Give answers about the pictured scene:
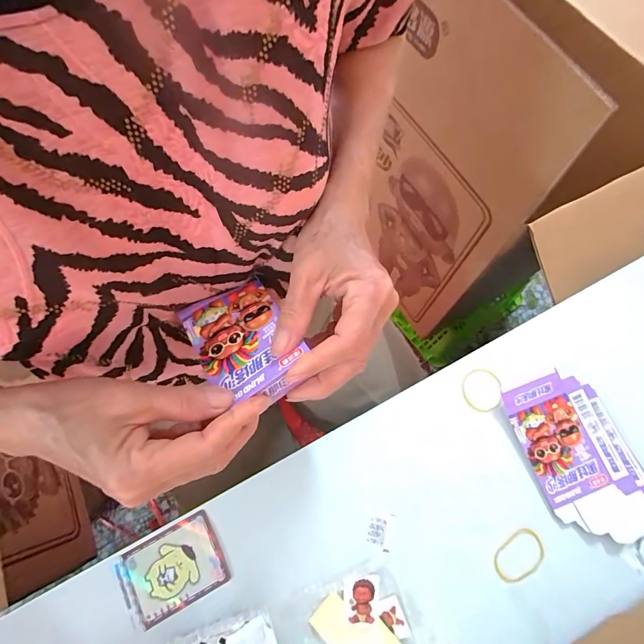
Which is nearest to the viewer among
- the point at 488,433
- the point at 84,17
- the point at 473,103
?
the point at 84,17

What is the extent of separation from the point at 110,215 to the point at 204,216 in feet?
0.16

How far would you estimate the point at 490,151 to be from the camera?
0.48 metres

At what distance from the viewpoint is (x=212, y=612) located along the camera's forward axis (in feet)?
1.06

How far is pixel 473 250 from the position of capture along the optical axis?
1.932 ft

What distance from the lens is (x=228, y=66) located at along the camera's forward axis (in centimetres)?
17.9

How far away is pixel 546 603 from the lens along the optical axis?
33.4cm

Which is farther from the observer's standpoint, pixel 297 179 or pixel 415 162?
pixel 415 162

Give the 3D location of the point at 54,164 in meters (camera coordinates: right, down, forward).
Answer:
(-0.120, -0.071, 0.174)

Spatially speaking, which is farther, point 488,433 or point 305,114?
point 488,433

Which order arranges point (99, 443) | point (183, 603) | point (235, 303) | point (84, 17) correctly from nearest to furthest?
point (84, 17)
point (99, 443)
point (235, 303)
point (183, 603)

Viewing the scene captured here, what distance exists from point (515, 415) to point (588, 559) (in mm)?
133

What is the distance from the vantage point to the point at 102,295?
21.6 centimetres

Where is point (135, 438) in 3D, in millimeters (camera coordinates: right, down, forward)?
(-102, 64, 211)

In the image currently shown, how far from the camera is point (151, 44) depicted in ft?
0.53

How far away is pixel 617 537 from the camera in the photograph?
34.7 centimetres

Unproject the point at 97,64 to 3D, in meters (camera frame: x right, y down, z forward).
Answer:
(-0.092, -0.105, 0.158)

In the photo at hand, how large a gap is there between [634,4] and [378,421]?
2.563ft

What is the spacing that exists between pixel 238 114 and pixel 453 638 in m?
0.41

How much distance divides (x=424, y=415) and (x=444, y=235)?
0.35 m

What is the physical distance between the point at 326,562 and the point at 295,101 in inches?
14.00

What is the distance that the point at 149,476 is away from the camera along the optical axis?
20.1 cm
